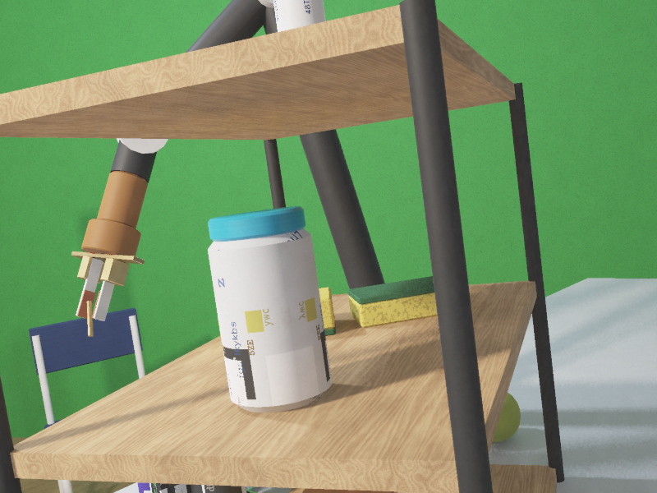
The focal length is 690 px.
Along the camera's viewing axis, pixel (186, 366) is 608mm out.
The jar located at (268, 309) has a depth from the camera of 440mm.
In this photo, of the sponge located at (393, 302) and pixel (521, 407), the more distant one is pixel (521, 407).
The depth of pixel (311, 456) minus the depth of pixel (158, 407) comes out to -127mm.
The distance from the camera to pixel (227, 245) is 443mm.
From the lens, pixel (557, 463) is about 799mm away.
